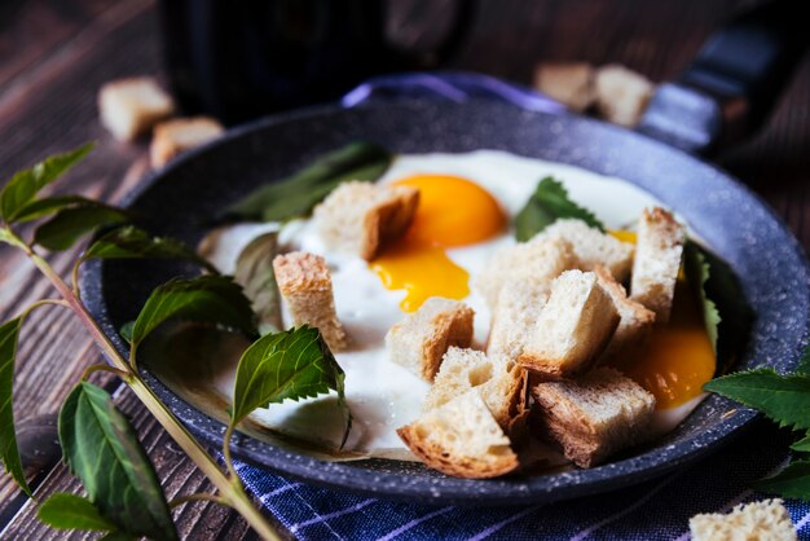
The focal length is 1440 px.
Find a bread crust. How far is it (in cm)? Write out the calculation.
Pixel: (309, 295)
Edge pixels: (286, 254), (342, 350)
Size in pixels = sqrt((342 - 286)^2 + (350 - 254)^2) = 111 px
Actual size: about 3.2 cm
Depth = focal length * actual size / size in pixels = 1440 * 3.2 / 111 = 41.5 cm
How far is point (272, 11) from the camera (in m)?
0.559
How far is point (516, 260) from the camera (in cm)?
43.9
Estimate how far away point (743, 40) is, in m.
0.562
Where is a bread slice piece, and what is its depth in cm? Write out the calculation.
Pixel: (594, 414)
Edge pixels: (537, 410), (651, 416)
Size in pixels = sqrt((651 - 537)^2 + (416 - 410)^2) = 114 px
Actual size: about 3.1 cm
Depth = focal length * actual size / size in pixels = 1440 * 3.1 / 114 = 39.2 cm
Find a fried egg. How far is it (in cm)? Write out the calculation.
Pixel: (452, 271)
Edge pixels: (215, 383), (681, 286)
Size in pixels = sqrt((681 - 215)^2 + (383 - 286)^2) = 476 px
Actual size: about 15.1 cm
Depth = focal length * actual size / size in pixels = 1440 * 15.1 / 476 = 45.7 cm
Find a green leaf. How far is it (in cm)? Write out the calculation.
Pixel: (312, 183)
Edge pixels: (229, 218), (387, 150)
Size in pixels = sqrt((387 - 229)^2 + (218 - 150)^2) = 172 px
Actual size: about 6.0 cm
Depth = focal length * actual size / size in pixels = 1440 * 6.0 / 172 = 50.2 cm
